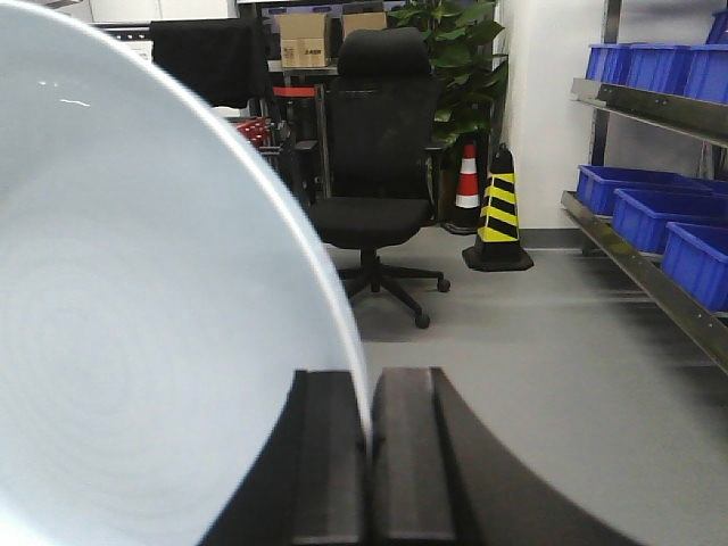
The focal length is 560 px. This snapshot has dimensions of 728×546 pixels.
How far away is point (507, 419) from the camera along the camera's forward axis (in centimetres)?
173.0

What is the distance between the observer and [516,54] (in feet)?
9.32

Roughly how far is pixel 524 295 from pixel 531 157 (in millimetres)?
741

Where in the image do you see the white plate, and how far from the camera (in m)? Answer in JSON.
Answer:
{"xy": [149, 320], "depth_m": 0.153}

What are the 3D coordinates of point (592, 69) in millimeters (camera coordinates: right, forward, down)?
(973, 2429, -785)

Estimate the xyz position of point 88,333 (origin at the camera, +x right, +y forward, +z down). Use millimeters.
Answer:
(-78, 158, 23)

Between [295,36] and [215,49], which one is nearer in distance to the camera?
[215,49]

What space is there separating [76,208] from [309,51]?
10.873ft

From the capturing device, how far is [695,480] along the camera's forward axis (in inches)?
58.05

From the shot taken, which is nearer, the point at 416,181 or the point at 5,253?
the point at 5,253

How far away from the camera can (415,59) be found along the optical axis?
7.553 feet

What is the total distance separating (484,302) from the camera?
247.1 cm

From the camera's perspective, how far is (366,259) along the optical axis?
2.38 meters

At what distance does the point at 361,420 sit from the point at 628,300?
2.61 metres

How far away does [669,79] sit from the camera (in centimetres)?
181.6

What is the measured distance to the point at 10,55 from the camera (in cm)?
13.2

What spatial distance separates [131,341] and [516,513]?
119mm
